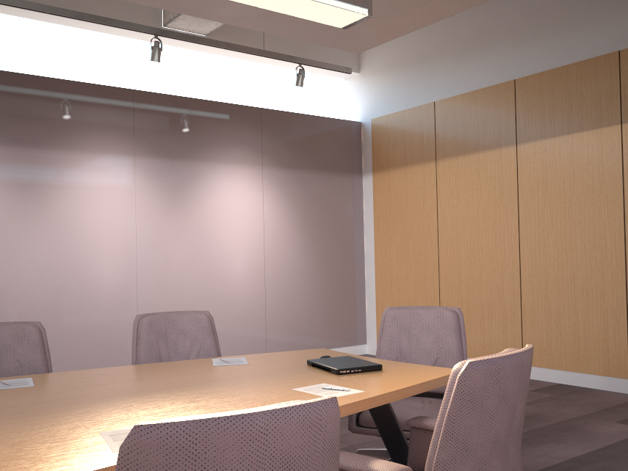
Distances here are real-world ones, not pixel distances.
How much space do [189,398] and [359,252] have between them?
20.4 ft

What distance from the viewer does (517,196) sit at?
6.66m

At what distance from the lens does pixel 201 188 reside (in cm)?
712

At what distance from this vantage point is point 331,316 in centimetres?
814

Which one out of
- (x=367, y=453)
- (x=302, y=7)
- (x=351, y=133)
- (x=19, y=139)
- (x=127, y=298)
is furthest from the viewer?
(x=351, y=133)

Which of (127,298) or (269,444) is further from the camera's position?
(127,298)

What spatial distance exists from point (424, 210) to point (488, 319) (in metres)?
1.51

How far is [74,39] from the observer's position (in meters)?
6.68

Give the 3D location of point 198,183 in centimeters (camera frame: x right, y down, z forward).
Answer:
(-126, -56, 710)

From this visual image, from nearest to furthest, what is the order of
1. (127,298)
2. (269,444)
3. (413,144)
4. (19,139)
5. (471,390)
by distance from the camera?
(269,444) → (471,390) → (19,139) → (127,298) → (413,144)

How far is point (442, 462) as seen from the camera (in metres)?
1.86

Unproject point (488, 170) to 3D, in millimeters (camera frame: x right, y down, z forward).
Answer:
(1853, -688, 6943)

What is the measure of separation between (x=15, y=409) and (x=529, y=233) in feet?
17.7

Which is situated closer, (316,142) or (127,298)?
(127,298)

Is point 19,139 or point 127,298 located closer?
point 19,139

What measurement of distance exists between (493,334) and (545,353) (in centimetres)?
63

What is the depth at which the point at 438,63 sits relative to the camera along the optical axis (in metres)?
7.52

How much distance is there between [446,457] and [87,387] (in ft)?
4.92

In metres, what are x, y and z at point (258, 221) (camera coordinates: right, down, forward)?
(-0.64, -0.16, 7.55)

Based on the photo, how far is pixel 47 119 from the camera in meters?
6.16

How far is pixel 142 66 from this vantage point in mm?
7122

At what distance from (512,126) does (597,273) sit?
173cm

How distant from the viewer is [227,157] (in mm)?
7332
